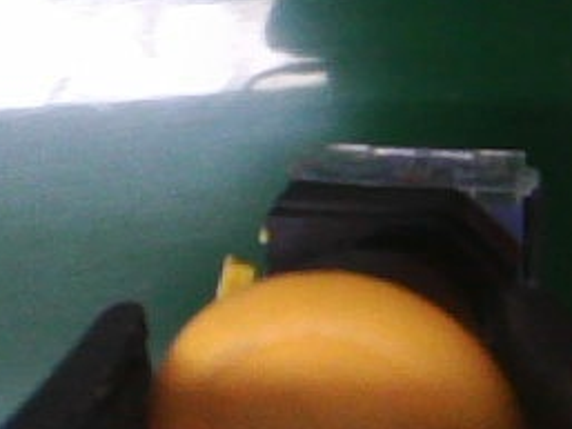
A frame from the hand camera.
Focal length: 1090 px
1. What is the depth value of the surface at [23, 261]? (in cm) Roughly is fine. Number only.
25
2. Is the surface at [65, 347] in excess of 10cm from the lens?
Yes.
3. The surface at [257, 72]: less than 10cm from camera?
No.
